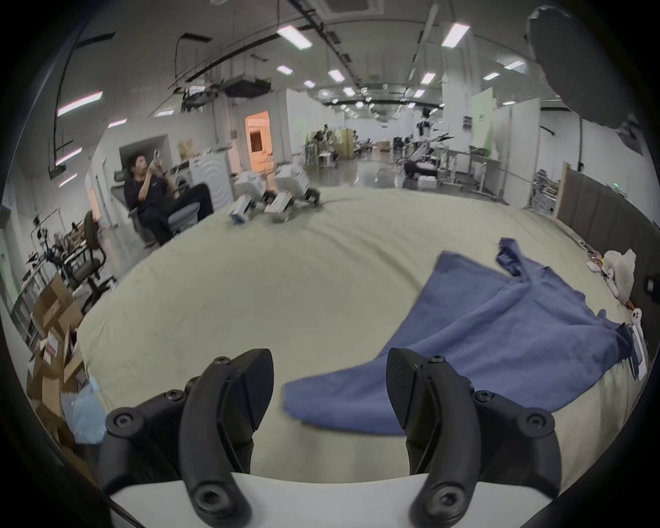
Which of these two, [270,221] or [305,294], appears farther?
[270,221]

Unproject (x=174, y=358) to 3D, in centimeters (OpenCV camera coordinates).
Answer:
(-26.5, 15.9, 23.6)

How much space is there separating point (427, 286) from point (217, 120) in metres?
7.930

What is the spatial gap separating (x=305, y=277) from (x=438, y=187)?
355.2cm

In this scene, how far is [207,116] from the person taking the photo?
456.2cm

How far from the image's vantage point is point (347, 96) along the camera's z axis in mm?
5257

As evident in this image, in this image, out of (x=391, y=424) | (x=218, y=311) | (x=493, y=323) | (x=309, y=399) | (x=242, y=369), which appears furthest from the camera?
(x=218, y=311)

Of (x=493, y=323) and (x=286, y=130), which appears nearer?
(x=493, y=323)

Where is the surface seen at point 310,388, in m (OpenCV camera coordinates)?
(-0.024, 0.155, 0.211)

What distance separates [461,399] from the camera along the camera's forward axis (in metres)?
0.050

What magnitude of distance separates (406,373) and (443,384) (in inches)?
0.92

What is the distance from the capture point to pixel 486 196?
264.8 cm

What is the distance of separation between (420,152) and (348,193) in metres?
3.402

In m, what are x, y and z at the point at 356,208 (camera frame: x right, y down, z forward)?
(0.102, -0.215, 0.728)

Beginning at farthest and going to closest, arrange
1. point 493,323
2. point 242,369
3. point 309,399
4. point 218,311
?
point 218,311
point 493,323
point 309,399
point 242,369

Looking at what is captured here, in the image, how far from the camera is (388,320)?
29.3 cm

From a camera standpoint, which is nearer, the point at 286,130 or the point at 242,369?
the point at 242,369

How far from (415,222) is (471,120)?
5609 mm

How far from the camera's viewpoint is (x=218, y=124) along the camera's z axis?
4.904m

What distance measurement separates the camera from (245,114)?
5.166m

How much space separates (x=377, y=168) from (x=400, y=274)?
16.346ft

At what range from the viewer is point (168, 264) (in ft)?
1.621

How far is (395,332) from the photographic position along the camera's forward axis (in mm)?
273
